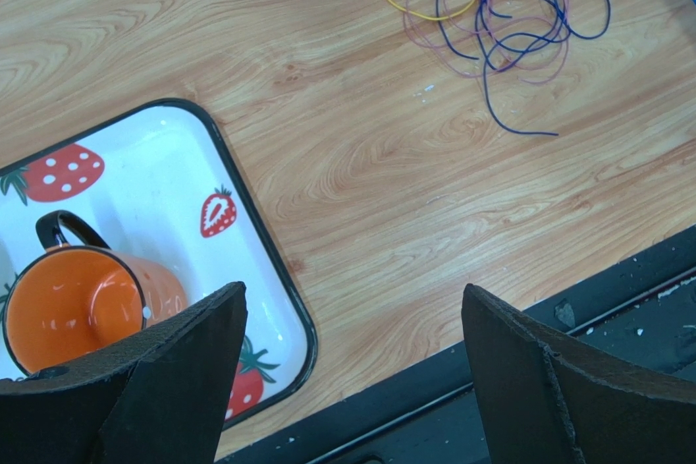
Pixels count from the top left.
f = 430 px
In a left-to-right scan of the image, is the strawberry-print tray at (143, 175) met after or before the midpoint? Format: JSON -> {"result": "before"}
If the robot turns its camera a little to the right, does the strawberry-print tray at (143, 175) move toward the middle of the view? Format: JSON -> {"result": "no"}
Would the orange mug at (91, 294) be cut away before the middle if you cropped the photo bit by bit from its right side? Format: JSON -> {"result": "no"}
